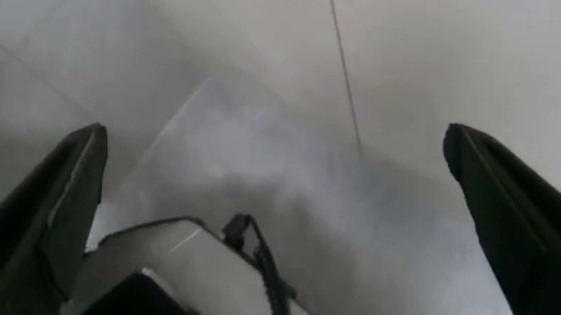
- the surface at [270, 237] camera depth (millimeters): 869
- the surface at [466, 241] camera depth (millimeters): 750
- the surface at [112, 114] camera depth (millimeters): 860
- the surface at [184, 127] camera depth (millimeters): 1001
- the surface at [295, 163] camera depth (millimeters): 892
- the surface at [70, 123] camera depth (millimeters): 807
